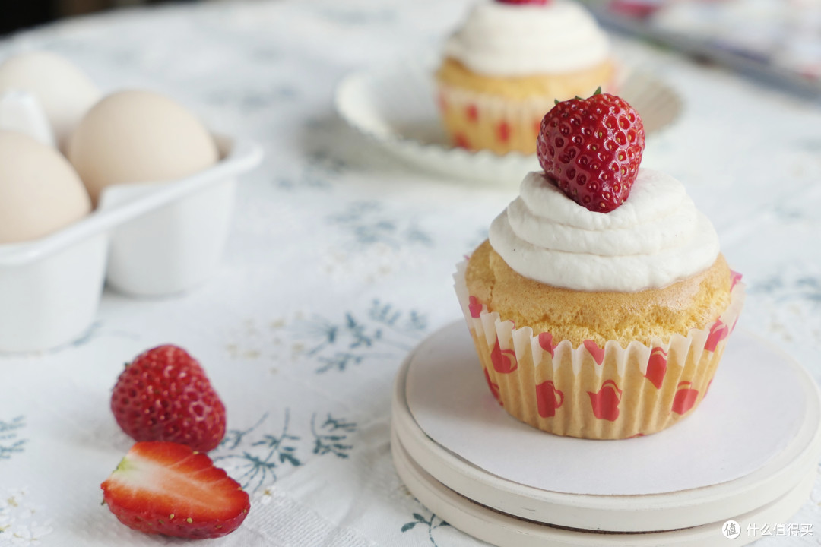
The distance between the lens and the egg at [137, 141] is 16.3 in.
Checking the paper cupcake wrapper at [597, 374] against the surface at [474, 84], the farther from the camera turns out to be the surface at [474, 84].
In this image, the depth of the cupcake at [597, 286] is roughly 12.7 in.
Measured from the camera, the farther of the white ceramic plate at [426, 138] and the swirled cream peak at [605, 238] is the white ceramic plate.
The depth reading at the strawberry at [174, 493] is 12.4 in.
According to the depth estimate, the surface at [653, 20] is 29.1 in from the camera.
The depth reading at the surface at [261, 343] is 16.1 in.
